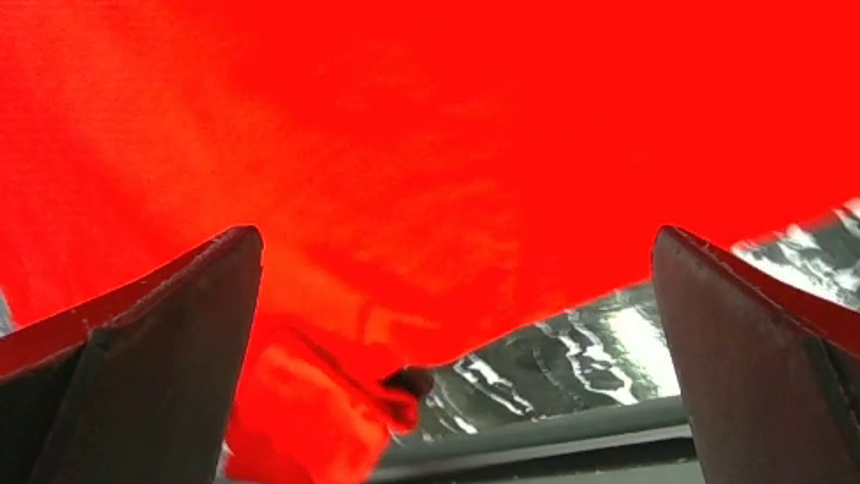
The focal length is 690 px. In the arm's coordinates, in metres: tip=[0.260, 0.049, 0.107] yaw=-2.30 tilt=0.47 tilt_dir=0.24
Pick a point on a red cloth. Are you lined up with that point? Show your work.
Red cloth: at (452, 7)
Where the gripper would land: (569, 58)
Gap right in the image ≈ -0.040 m
Gap up in the image ≈ 0.011 m
Image right, in the arm's axes = (cos(yaw), sin(yaw)) = (cos(-2.30), sin(-2.30)) = (-0.666, -0.746)
Image up, in the arm's axes = (-sin(yaw), cos(yaw)) = (0.746, -0.666)
Move = gap right × image right + gap up × image up = -0.040 × (-0.666, -0.746) + 0.011 × (0.746, -0.666) = (0.035, 0.023) m
Goal = tip + move = (0.260, 0.049) + (0.035, 0.023) = (0.295, 0.072) m
Length of the move = √(0.035² + 0.023²) = 0.042 m
Lined up (within 0.02 m)? 0.042 ≥ 0.02, so no
